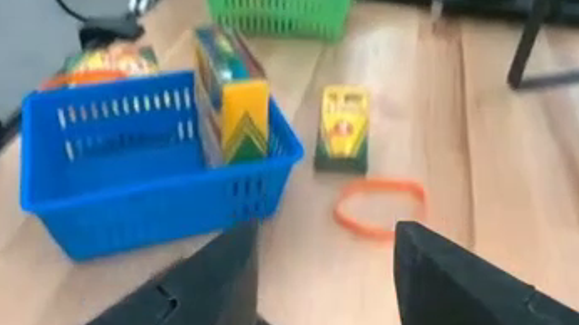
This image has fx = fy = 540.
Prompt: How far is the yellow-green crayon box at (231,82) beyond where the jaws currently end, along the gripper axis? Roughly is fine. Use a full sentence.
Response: Along the gripper's pointing direction, the yellow-green crayon box at (231,82) lies ahead of the fingertips by 19 cm.

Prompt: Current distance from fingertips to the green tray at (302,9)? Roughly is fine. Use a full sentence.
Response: The straight-line distance between the gripper tips and the green tray at (302,9) is 44 cm.

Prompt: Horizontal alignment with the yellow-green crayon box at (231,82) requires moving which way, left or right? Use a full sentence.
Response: Aligning the TCP with the yellow-green crayon box at (231,82) requires a shift to the left.

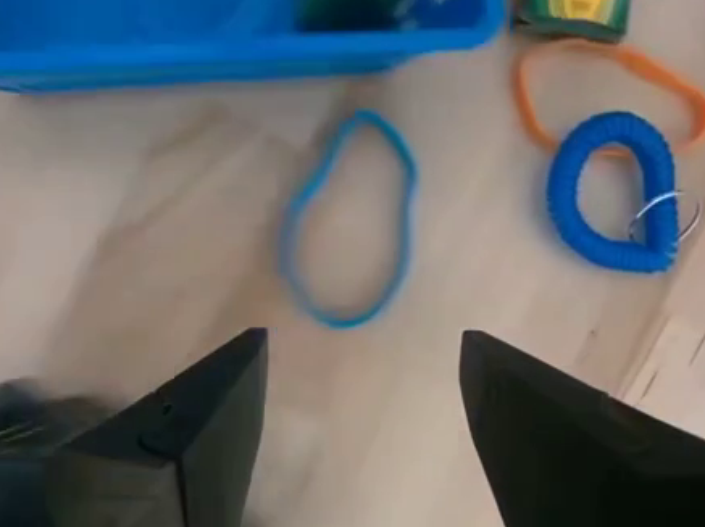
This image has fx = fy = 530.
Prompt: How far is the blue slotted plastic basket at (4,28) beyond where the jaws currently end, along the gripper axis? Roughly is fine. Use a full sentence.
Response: Along the gripper's pointing direction, the blue slotted plastic basket at (4,28) lies ahead of the fingertips by 8 cm.

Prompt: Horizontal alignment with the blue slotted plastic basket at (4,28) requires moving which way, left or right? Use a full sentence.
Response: Aligning the TCP with the blue slotted plastic basket at (4,28) requires a shift to the left.

